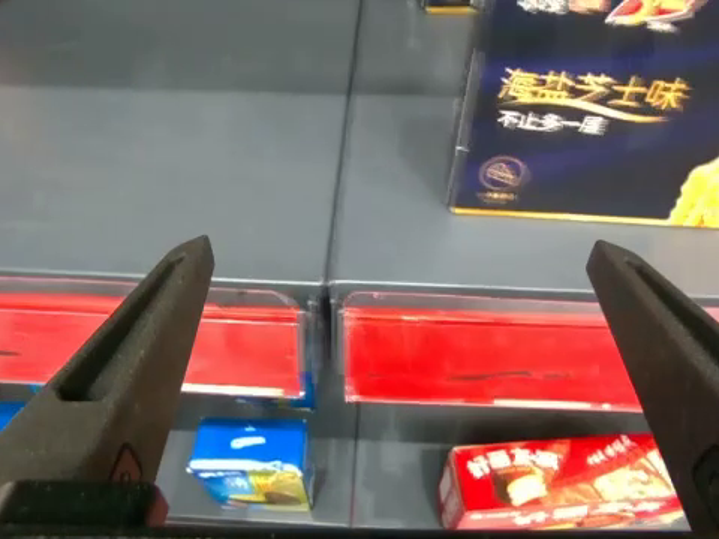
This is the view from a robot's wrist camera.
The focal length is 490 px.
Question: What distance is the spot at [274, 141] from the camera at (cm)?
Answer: About 25.3 cm from the camera.

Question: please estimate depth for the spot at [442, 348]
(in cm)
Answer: The camera is 19.4 cm from the spot at [442, 348].

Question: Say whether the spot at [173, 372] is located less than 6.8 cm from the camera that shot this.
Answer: no

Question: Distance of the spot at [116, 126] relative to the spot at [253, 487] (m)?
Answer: Estimated: 0.353 m.

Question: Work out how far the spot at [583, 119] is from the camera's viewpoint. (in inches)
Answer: It's 7.0 in away.

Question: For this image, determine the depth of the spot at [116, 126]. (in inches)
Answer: Maybe 10.3 in.

